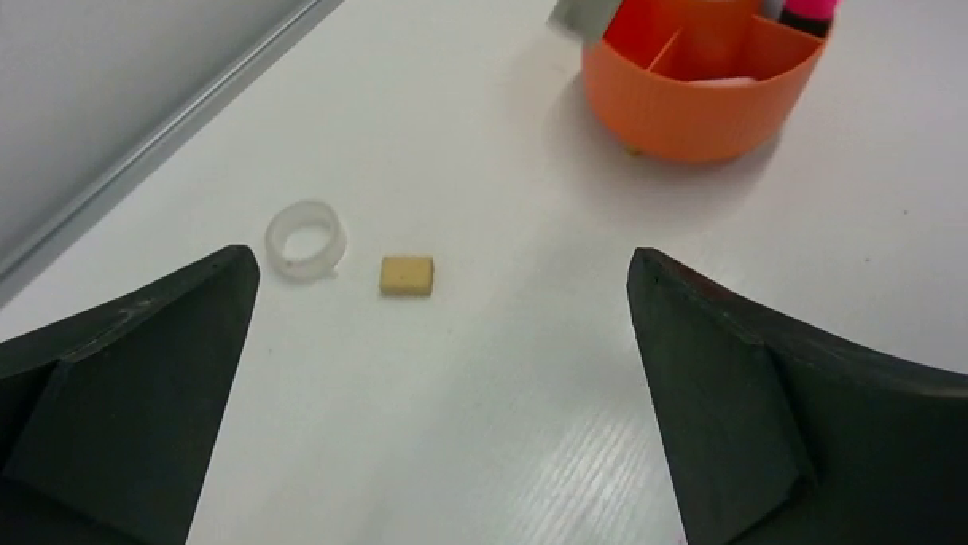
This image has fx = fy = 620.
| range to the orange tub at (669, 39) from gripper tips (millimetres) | 289 |
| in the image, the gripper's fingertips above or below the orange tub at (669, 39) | below |
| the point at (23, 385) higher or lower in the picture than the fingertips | lower |
